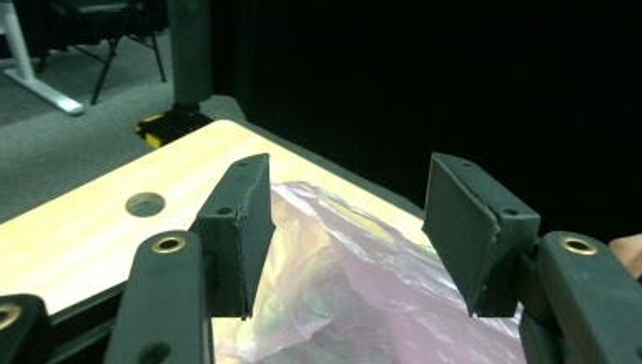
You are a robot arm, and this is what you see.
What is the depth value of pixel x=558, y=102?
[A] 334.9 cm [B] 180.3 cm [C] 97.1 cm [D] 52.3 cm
[C] 97.1 cm
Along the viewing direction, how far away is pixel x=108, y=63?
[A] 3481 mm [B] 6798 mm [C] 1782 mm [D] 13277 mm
[C] 1782 mm
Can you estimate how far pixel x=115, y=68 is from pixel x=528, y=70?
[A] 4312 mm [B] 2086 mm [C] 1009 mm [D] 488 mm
[B] 2086 mm
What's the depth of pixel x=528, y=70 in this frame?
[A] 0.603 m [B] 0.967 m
[B] 0.967 m
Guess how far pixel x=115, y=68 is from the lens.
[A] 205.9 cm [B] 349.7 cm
[A] 205.9 cm
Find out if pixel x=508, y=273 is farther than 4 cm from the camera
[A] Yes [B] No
[A] Yes
